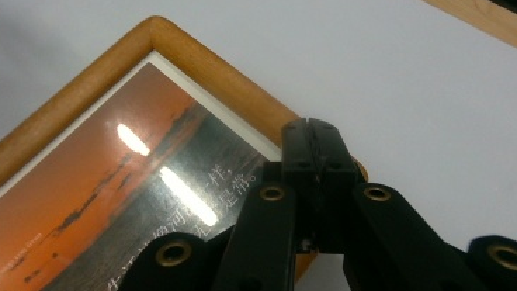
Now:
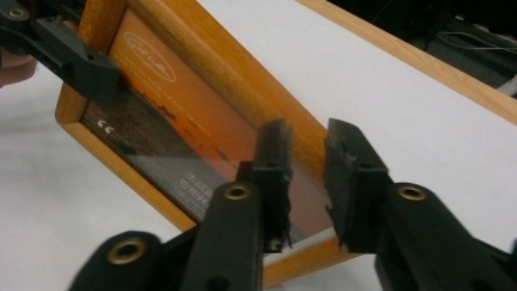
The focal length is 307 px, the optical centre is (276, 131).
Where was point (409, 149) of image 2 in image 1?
[453, 161]
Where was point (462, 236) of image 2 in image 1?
on the gripper
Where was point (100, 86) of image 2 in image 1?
moved
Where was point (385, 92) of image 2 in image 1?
[393, 51]
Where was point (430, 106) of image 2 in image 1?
[464, 68]
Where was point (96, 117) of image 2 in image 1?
moved
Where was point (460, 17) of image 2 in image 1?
out of view
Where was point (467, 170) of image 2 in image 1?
out of view
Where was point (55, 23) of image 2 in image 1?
moved
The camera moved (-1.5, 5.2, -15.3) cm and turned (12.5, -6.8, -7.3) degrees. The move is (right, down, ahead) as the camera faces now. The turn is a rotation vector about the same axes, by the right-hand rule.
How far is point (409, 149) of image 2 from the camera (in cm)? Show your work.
In image 1: (453, 161)
Lens distortion: small
Corrected for the turn = (453, 161) rotated by (-12.5, 6.8, 7.3) degrees = (507, 265)
Shift in y = 265 - 149 = 116 px
Pixels from centre = 265 - 131 = 134 px
Depth = (focal length · move down - pixels from centre · move ahead) / shift = (307 · 5.2 - 134 · (-15.3)) / 116 = (1596.4 - (-2050.2)) / 116 = 3646.6 / 116 = 31.4 cm
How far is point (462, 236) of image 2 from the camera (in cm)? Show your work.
In image 1: it moves with the camera, so can't triangulate
Depth ≈ 5.4 cm
